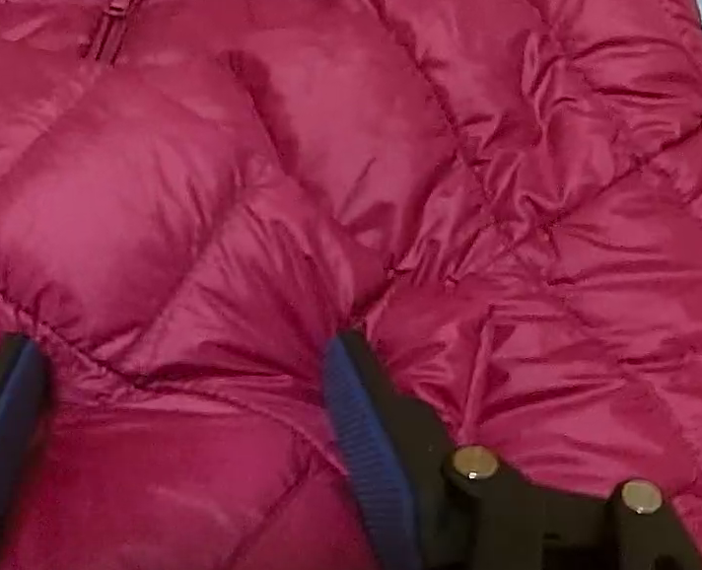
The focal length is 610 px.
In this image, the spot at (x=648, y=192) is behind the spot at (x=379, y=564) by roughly 1.9 in.
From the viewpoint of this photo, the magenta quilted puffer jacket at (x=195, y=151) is 4.8 in away.
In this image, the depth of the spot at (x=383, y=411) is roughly 3.6 in.
